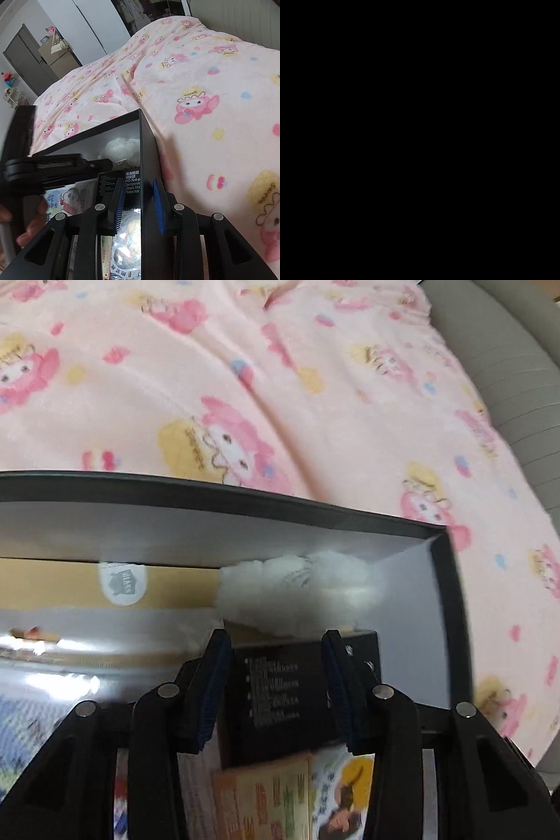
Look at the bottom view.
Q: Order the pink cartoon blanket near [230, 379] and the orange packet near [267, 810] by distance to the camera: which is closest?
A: the orange packet
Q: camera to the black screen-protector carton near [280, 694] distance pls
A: 13.3 cm
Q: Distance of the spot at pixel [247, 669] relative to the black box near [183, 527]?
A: 7.3 cm
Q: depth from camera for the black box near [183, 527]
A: 9.9 cm
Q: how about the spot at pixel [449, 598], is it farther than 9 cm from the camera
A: yes
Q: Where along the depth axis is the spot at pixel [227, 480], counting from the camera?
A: 17.6 cm
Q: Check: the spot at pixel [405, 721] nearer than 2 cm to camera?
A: no
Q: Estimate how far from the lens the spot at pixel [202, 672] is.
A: 8.5 cm
